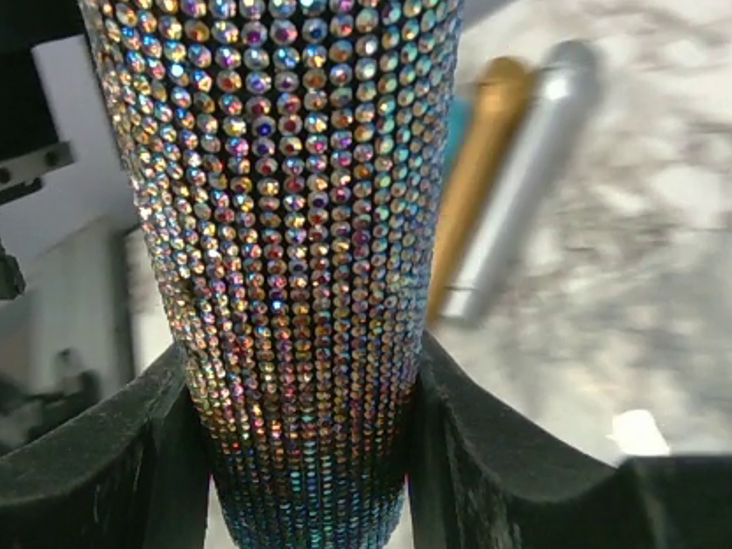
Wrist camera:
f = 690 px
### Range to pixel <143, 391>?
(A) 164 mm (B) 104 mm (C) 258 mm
(B) 104 mm

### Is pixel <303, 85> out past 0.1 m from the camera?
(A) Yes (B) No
(B) No

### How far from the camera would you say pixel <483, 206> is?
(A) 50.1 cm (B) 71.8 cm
(A) 50.1 cm

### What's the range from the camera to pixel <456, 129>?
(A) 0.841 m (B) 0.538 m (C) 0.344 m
(B) 0.538 m

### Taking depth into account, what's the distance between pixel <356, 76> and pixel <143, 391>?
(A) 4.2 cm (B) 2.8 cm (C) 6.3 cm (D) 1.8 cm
(C) 6.3 cm

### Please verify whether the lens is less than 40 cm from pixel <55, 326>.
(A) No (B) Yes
(A) No

